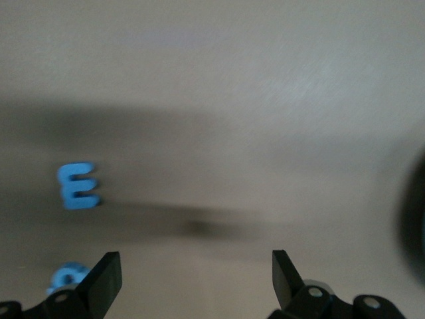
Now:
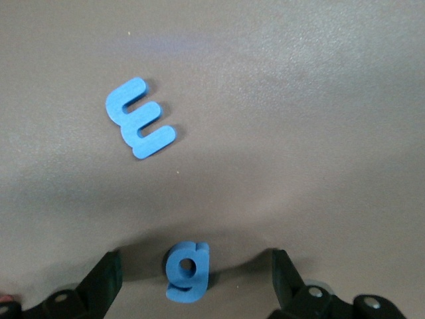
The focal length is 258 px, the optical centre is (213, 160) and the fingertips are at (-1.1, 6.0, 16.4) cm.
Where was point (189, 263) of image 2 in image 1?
[69, 278]
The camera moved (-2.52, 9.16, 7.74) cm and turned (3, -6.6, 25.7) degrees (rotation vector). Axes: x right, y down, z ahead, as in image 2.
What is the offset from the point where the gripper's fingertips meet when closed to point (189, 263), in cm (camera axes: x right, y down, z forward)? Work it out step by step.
In image 1: (69, 278)
Lens distortion: small
With the camera's turn undone = (69, 278) rotated by (-3, 6.6, -25.7) degrees = (167, 333)
Parallax in y = 333 − 263 = 70 px
Pixels from centre = 333 − 160 = 173 px
Depth = (focal length × move down − pixels from centre × move ahead) / parallax = (258 × 9.16 − 173 × 7.74) / 70 = (2363.28 − 1339.02) / 70 = 1024.26 / 70 = 14.6 cm
Right of the camera = (x − centre x) × depth / focal length = (189 − 213) × 14.6 / 258 = -1.4 cm
Down from the camera = (y − centre y) × depth / focal length = (263 − 160) × 14.6 / 258 = 5.8 cm
From the fingertips = (right, down, depth) − fingertips = (-1.4, 5.8, 14.6) − (-1.1, 6.0, 16.4) = (-0.3, -0.2, -1.8) cm
If I closed now, would that point be between the fingertips? yes
